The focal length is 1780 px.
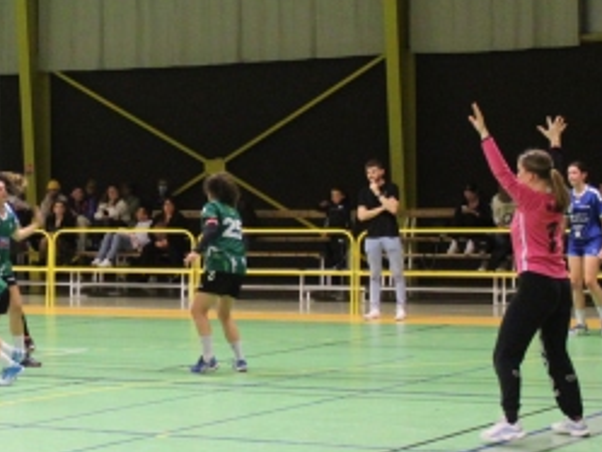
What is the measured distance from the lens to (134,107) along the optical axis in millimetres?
33839

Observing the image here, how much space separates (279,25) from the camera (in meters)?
32.4

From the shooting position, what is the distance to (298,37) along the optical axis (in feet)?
106

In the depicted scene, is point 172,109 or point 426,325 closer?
point 426,325

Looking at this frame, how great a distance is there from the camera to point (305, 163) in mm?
32767

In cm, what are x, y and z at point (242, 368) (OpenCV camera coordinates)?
(-58, 143, 1794)

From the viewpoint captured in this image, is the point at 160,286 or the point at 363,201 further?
the point at 160,286

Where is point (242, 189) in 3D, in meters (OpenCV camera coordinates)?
(-1.07, -0.67, 32.96)

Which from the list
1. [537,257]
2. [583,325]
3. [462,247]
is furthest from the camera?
[462,247]

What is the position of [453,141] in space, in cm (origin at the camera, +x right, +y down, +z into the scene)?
(264, -149, 3162)

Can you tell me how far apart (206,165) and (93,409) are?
18732 mm

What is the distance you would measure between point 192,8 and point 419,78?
4531 millimetres

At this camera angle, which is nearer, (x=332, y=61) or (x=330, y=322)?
(x=330, y=322)

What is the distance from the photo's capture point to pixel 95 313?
91.2 ft

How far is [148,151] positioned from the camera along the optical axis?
33.8 metres

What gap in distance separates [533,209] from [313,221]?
2003cm

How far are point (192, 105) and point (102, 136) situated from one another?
1.93m

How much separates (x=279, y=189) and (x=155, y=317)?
6702 mm

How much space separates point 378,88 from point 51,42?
653 centimetres

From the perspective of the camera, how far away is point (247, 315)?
27.1 m

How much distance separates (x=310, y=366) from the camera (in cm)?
1884

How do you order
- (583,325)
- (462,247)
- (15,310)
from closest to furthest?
1. (15,310)
2. (583,325)
3. (462,247)

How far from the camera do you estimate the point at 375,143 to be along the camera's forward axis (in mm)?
32129
